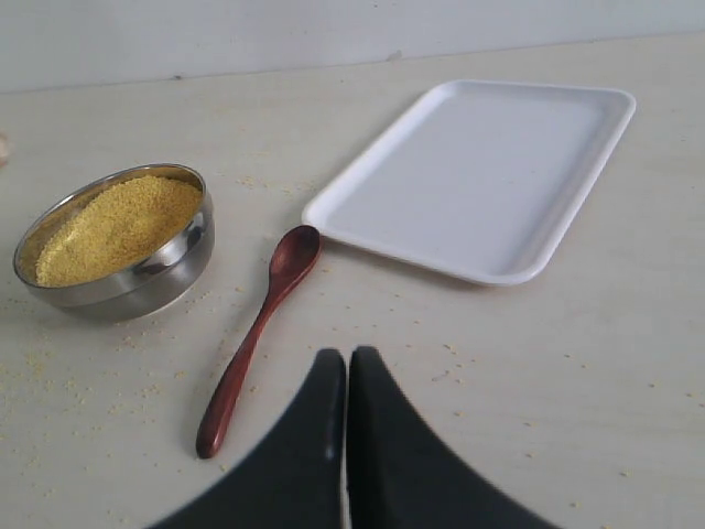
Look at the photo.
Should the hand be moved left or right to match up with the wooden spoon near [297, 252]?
Left.
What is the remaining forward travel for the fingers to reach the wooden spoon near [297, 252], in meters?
0.277 meters.
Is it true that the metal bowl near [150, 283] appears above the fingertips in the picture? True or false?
True.
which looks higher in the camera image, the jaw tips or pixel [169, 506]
The jaw tips.
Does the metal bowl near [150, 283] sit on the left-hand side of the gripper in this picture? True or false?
True.
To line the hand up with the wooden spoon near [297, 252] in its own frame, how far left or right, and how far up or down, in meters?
Left: 0.036 meters; down: 0.078 meters.
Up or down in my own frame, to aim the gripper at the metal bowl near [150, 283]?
Down.
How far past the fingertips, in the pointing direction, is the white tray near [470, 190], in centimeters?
31.7 centimeters.
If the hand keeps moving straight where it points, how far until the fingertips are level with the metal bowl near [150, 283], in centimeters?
22.5 centimeters.
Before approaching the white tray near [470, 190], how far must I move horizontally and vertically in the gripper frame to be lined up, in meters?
Right: 0.100 meters; down: 0.041 meters.
